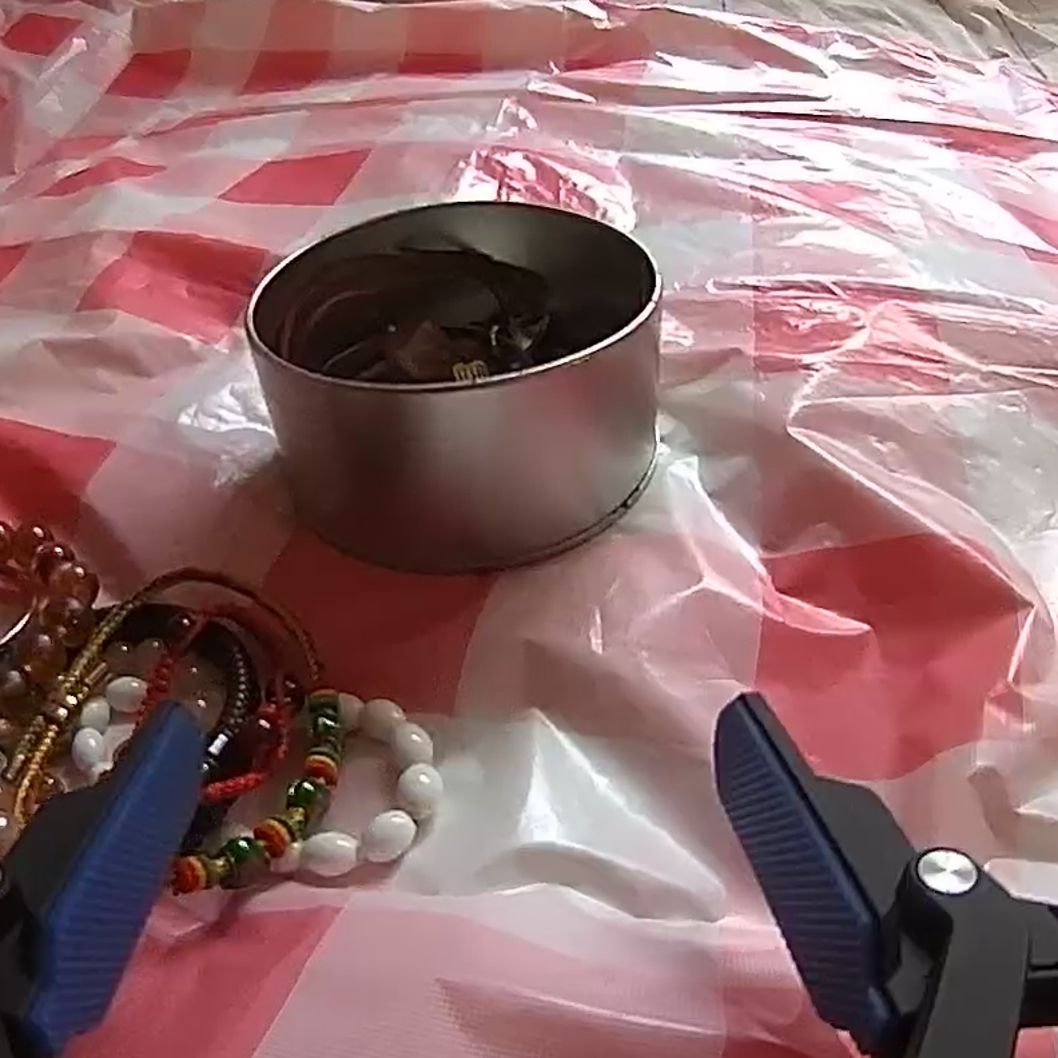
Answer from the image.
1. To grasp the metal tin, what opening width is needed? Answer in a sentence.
The width across the metal tin works out to 87 mm.
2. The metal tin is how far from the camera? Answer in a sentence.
The camera's distance to the metal tin comes out to 167 mm.
